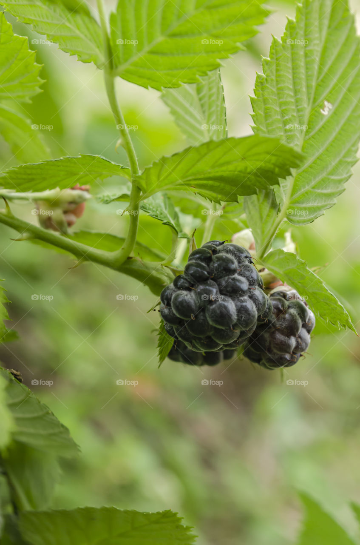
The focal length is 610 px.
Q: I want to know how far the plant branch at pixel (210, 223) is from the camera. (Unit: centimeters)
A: 10.2 centimeters
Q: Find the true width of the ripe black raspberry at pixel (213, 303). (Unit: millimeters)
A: 17 millimeters
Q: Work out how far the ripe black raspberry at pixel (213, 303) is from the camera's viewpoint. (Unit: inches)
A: 3.2 inches
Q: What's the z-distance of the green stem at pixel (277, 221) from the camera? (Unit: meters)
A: 0.087 meters
